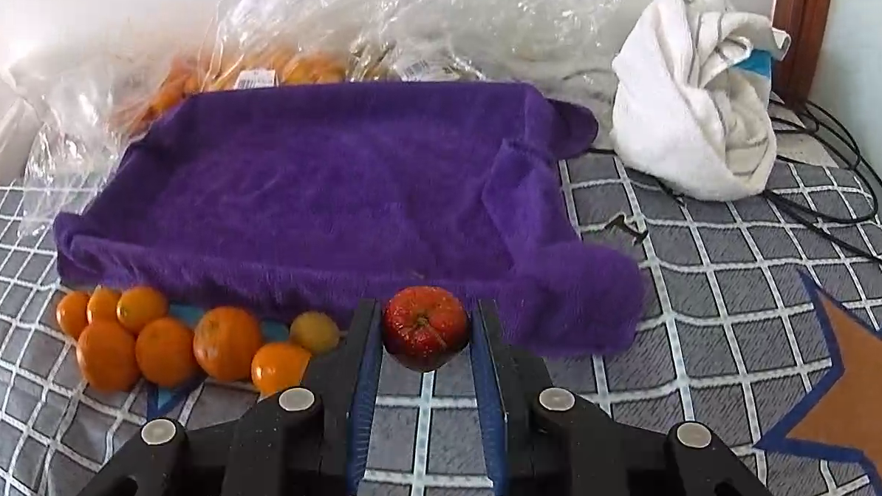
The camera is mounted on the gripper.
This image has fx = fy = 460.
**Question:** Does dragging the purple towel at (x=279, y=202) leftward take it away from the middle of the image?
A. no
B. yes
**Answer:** B

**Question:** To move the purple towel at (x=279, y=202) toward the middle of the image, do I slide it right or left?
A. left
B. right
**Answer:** B

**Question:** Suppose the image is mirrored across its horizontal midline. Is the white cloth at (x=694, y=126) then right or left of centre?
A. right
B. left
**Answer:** A

